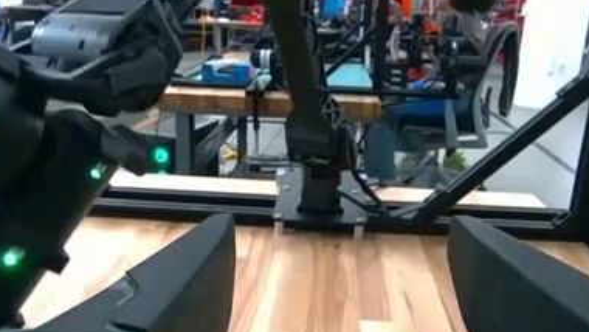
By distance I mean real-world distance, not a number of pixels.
* **direct distance the spot at (485,242)–the spot at (527,2):** 5054 mm.
* **farther target (the spot at (485,242), the spot at (48,239)):** The spot at (48,239).
* **depth reading for the spot at (211,149):** 2274 mm.
* **measured depth of the spot at (476,104):** 1894 mm.
* **range the spot at (68,168) to the spot at (211,149):** 2045 mm.
* **lens-to-spot at (307,286) distance:** 554 mm.
* **the spot at (527,2) camera distance:** 4439 mm.
* **the spot at (48,239) to the spot at (476,104) straight line:** 1851 mm.
